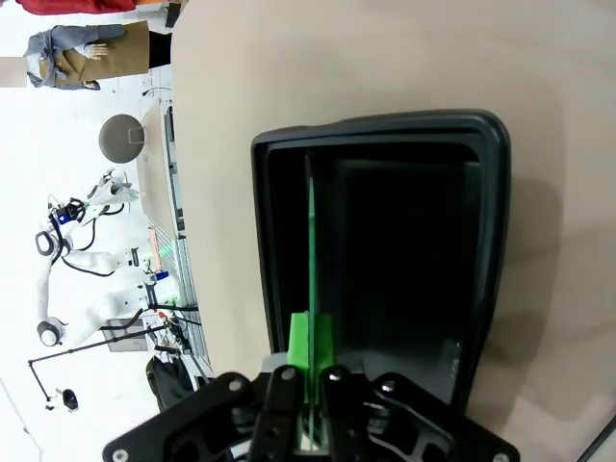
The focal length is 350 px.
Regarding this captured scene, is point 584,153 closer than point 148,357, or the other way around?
point 584,153

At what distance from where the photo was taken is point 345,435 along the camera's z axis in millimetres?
77

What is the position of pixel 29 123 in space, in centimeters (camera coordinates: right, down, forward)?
(-228.7, -96.7, 205.2)

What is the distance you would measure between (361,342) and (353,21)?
0.16 meters

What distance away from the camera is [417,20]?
0.378 feet

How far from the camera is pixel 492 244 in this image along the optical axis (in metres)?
0.08

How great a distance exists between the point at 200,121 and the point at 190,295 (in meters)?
1.25

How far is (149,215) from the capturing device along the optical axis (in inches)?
74.22

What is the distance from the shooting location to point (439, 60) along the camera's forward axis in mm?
113

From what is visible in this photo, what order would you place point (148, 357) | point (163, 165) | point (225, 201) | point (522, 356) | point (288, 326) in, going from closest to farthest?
point (522, 356) < point (288, 326) < point (225, 201) < point (163, 165) < point (148, 357)

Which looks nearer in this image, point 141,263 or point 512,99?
point 512,99

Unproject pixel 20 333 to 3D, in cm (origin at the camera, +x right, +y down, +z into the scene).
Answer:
(-248.4, 80.0, 216.5)

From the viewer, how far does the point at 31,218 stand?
7.145 ft

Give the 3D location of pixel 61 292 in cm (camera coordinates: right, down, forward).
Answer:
(-204.5, 42.3, 233.2)

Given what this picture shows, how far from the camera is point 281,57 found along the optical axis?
20.2cm

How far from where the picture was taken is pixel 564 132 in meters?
0.08

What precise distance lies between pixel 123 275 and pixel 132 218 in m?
0.49

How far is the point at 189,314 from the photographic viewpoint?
1501mm

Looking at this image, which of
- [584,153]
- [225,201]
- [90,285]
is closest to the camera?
[584,153]

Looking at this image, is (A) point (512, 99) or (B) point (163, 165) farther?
(B) point (163, 165)

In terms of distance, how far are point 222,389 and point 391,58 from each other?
14.4cm

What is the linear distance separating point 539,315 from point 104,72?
2.26 m

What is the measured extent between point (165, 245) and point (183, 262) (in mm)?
275
